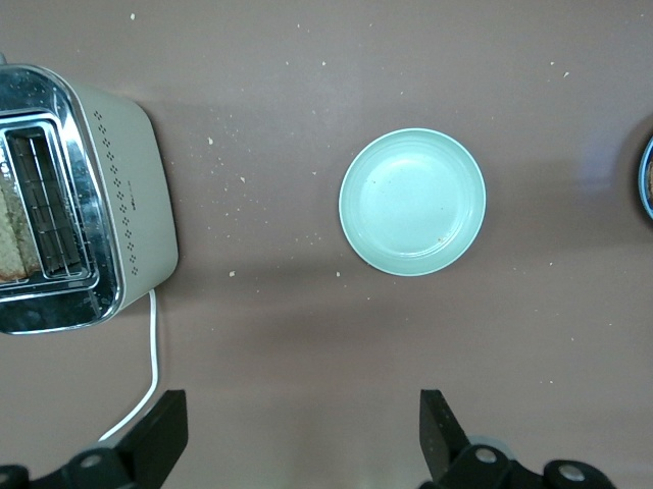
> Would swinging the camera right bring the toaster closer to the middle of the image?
No
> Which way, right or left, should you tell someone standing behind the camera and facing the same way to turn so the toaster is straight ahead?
Left
